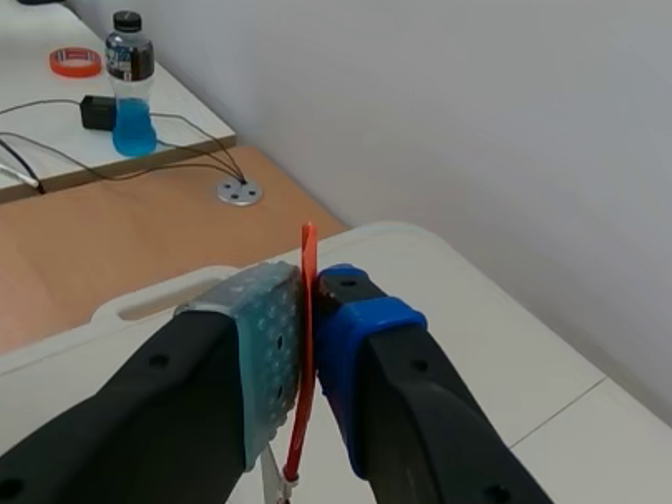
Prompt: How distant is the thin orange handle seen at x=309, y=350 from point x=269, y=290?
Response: ~2.1 cm

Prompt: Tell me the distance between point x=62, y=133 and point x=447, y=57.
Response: I'd say 66.5 cm.

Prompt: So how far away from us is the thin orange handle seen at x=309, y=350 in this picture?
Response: It's roughly 12.9 cm from the lens.

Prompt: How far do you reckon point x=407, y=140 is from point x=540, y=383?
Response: It's about 42.6 cm.

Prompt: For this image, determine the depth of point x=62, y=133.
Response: About 109.4 cm from the camera.

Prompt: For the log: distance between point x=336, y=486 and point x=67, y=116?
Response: roughly 91.3 cm

